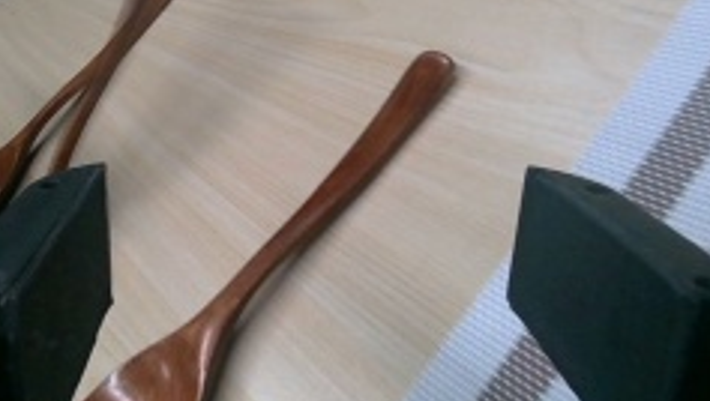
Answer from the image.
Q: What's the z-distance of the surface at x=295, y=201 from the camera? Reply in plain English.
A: Relative to the camera, the surface at x=295, y=201 sits at a depth of 21.6 centimetres.
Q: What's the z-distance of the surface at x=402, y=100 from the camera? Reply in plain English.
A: Relative to the camera, the surface at x=402, y=100 sits at a depth of 20.9 centimetres.
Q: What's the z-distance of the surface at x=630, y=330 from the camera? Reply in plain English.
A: Relative to the camera, the surface at x=630, y=330 sits at a depth of 8.0 centimetres.
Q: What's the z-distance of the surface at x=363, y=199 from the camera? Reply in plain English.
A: Relative to the camera, the surface at x=363, y=199 sits at a depth of 20.4 centimetres.
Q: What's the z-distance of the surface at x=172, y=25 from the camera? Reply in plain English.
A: Relative to the camera, the surface at x=172, y=25 sits at a depth of 31.8 centimetres.
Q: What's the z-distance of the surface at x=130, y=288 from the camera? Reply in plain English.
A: Relative to the camera, the surface at x=130, y=288 sits at a depth of 23.2 centimetres.
